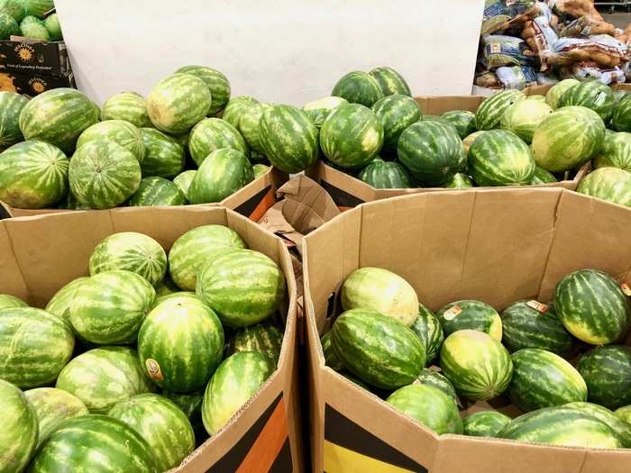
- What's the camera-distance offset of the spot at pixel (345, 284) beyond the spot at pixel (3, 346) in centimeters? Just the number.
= 43
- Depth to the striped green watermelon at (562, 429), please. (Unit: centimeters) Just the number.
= 170
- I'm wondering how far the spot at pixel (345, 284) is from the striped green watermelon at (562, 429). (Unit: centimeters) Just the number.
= 82
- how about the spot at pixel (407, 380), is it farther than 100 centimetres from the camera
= yes
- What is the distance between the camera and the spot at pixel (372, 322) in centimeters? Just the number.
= 198
